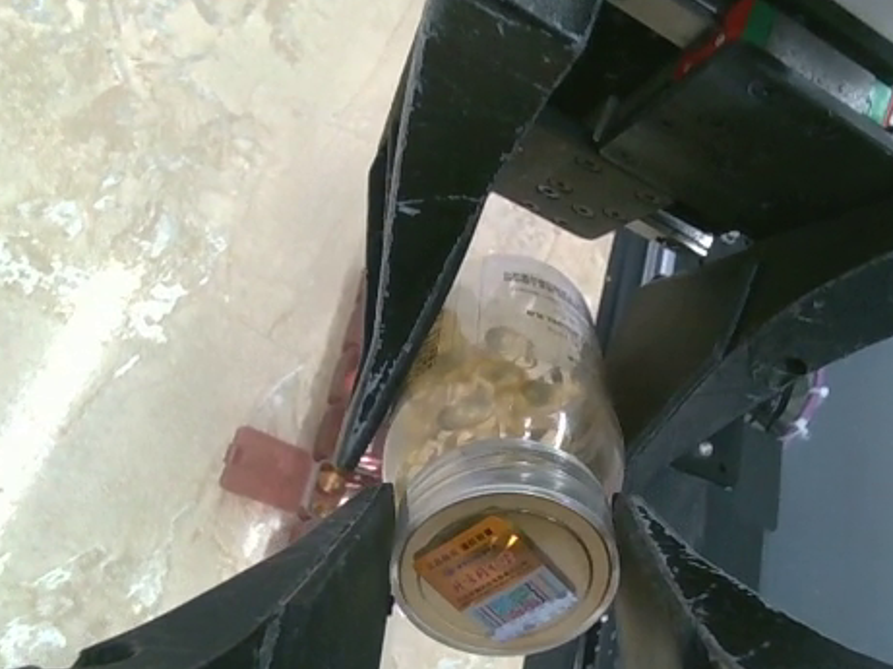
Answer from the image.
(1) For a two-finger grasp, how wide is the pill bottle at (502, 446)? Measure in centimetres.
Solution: The pill bottle at (502, 446): about 4.8 cm.
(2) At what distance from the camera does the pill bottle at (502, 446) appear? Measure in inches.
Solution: 5.2 in from the camera.
